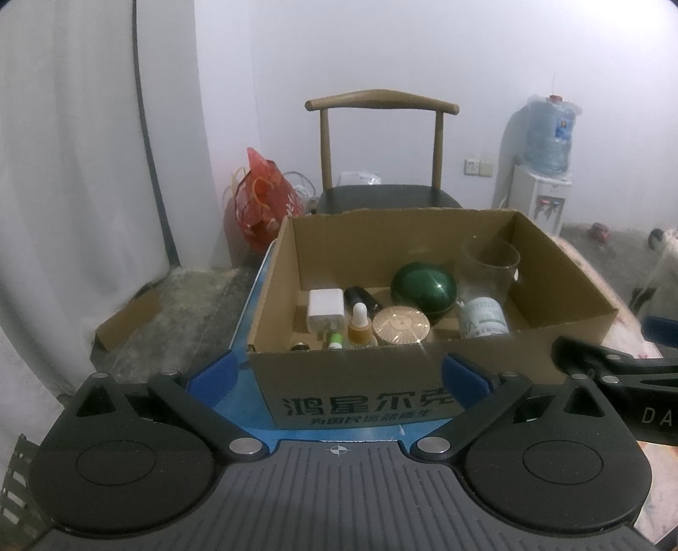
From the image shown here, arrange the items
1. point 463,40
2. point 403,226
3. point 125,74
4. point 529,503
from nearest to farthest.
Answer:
1. point 529,503
2. point 403,226
3. point 125,74
4. point 463,40

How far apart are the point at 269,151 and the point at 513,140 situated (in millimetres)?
1347

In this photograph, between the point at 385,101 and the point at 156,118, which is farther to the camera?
the point at 156,118

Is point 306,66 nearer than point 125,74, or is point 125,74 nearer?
point 125,74

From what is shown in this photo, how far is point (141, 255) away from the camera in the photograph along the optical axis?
3.740 feet

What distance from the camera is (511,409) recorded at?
0.235 ft

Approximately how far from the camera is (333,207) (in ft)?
2.689

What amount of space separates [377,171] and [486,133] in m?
0.646

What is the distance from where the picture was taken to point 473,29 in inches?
43.34

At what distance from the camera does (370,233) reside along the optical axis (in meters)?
0.388

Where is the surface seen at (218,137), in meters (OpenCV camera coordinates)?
(-0.485, -0.573, 1.105)

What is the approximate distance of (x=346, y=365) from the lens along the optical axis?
0.203 meters

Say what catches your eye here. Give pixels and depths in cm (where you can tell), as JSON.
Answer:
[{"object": "open brown cardboard box", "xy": [351, 394], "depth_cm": 22.4}, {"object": "red plastic bag", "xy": [265, 203], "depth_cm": 116.2}, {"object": "dark seat", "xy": [381, 198], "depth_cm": 86.0}, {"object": "round gold lid", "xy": [401, 325], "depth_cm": 30.5}, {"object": "amber dropper bottle", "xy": [360, 328], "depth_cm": 25.1}, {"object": "white curtain", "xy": [63, 169]}]

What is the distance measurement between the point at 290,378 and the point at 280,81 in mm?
1631

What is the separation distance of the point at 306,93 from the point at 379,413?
160.5 centimetres

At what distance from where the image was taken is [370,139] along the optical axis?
5.082 ft

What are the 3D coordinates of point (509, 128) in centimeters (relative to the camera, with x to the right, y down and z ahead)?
(90.0, -82.5, 138.9)

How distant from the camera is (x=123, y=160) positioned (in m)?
0.948
